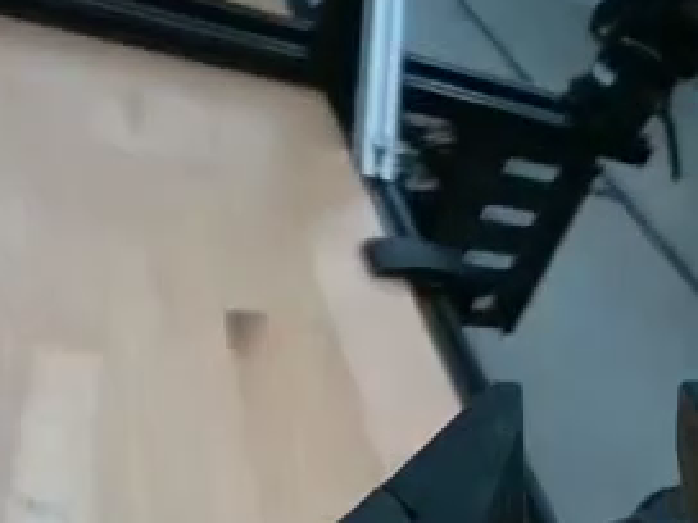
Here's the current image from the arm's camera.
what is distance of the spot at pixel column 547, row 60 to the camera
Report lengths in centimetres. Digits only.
379.4
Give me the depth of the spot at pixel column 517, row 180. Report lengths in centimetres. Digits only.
64.3
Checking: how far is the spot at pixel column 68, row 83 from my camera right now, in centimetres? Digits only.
47.4
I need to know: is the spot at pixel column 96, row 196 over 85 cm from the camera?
No
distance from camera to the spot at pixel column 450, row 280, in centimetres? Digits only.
42.1
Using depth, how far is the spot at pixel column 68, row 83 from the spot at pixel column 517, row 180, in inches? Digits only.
12.8
